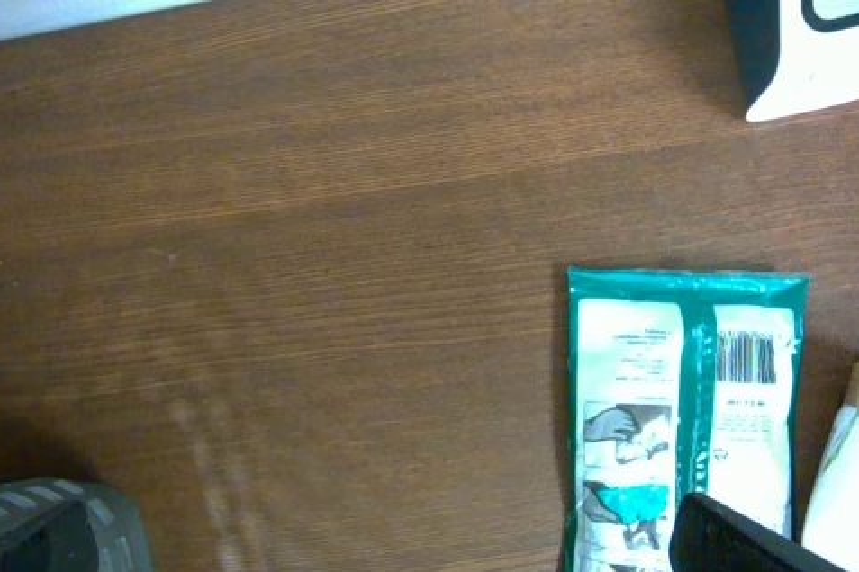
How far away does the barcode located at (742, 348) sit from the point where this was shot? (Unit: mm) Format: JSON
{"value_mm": 344}

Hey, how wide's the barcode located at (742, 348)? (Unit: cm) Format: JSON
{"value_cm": 3.2}

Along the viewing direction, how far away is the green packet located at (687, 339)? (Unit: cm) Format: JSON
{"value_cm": 34.6}

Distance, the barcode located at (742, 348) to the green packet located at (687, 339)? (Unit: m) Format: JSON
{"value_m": 0.033}

